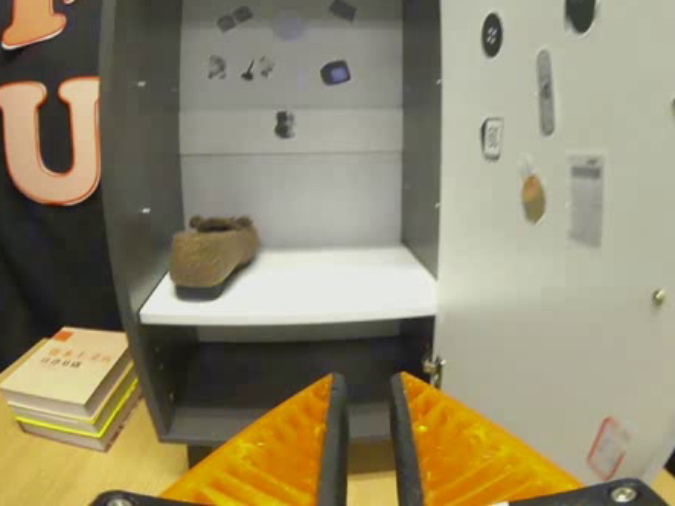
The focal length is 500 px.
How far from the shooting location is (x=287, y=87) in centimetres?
74.1

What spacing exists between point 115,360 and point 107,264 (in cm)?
30.4

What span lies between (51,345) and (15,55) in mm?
687

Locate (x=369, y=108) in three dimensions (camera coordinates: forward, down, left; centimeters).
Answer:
(76.3, -26.2, -5.0)

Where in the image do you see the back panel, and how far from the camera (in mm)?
[294, 61], 731 mm

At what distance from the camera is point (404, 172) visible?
776 mm

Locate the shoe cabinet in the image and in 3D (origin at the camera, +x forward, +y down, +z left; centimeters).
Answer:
[128, 107], at (46.8, -16.5, 22.0)

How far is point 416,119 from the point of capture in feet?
2.240

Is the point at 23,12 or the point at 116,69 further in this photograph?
the point at 23,12

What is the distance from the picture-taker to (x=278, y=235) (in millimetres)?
806

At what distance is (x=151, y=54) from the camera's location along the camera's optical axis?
53.4 centimetres

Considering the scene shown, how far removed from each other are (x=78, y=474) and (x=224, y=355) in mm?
329

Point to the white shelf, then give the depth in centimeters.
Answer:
(316, 287), 59.2 centimeters

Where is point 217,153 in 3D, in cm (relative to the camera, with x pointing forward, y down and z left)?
(75.6, -17.5, 19.1)

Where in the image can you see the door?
(590, 107)

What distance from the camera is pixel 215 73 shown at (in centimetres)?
72.1

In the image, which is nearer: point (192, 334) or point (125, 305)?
point (125, 305)

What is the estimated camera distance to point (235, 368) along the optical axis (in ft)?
2.404

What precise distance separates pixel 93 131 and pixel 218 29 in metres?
0.374

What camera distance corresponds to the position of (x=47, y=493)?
1.691ft

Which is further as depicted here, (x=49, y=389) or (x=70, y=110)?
(x=70, y=110)
